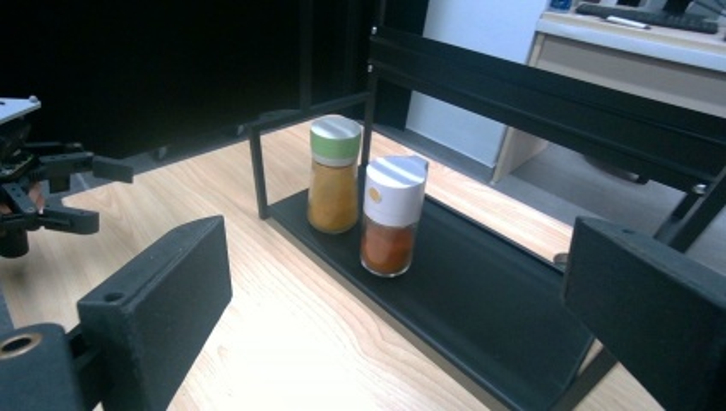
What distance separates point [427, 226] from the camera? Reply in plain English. Depth: 51.1 centimeters.
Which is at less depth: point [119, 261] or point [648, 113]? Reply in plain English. Point [648, 113] is closer.
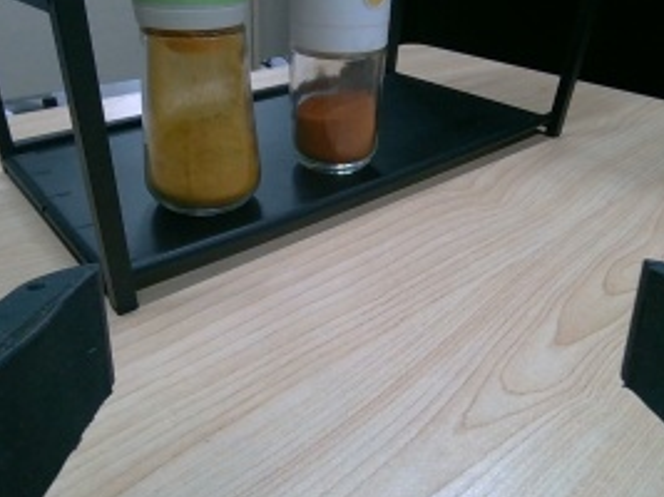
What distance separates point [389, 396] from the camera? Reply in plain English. Depth: 22.2 centimeters.
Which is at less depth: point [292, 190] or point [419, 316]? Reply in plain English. Point [419, 316] is closer.
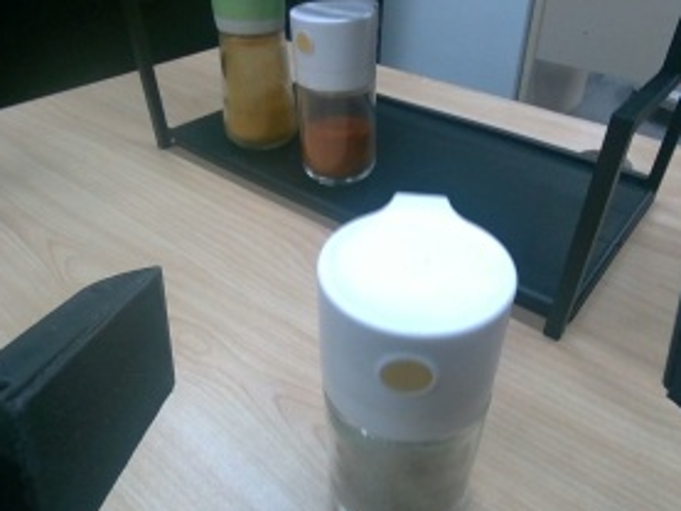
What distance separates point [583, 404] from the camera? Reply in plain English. Depth: 26.6 centimeters.
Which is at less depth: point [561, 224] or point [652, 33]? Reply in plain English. Point [561, 224] is closer.
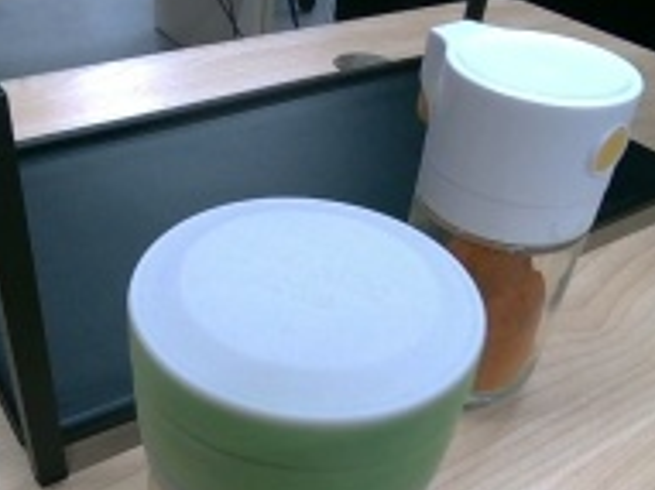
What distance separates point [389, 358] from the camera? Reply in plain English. Depth: 11.4 centimeters.
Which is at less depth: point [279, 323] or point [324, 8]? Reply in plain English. Point [279, 323] is closer.
